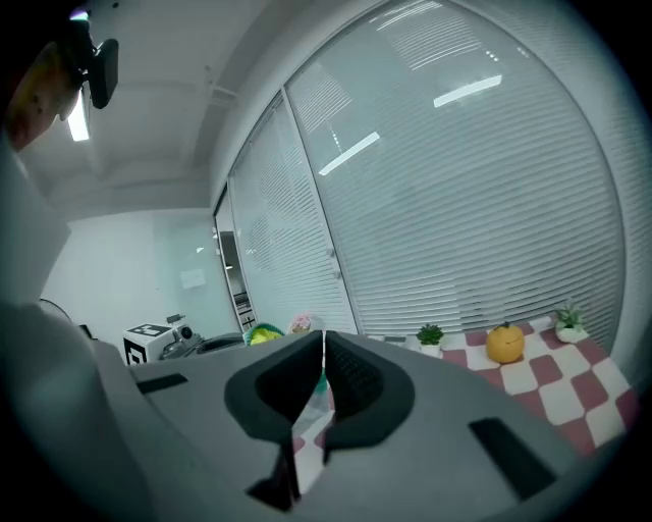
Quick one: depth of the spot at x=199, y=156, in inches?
70.5 inches
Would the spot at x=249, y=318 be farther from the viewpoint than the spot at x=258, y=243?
yep
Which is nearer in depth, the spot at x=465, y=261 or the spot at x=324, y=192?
the spot at x=465, y=261
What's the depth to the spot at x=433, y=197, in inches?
15.4 inches
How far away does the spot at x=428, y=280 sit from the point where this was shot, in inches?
17.3 inches
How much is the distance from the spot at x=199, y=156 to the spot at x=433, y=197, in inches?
123.2 inches
